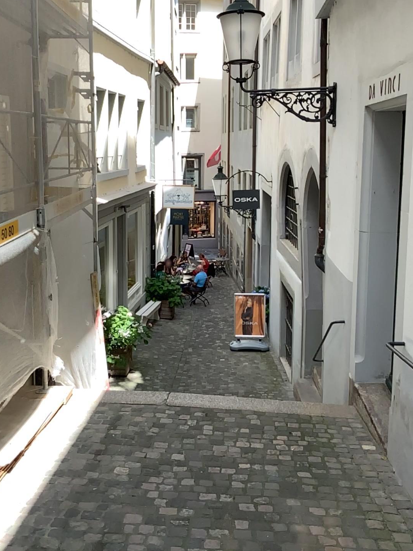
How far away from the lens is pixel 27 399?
185 inches

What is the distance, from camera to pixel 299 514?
343cm

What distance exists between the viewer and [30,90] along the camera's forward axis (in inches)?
186

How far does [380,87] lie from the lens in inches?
170

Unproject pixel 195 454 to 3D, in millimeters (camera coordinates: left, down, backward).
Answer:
(80, 1219, -4292)

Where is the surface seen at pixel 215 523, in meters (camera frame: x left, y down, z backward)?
(-0.04, 1.29, -3.31)

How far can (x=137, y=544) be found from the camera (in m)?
3.08

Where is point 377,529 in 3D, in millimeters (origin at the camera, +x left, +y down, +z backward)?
(-879, 1309, -3311)

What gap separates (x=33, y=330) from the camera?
486cm

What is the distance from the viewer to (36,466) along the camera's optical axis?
397 centimetres

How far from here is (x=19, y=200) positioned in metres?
4.64

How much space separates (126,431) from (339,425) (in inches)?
65.4

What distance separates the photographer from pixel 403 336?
3.77 meters
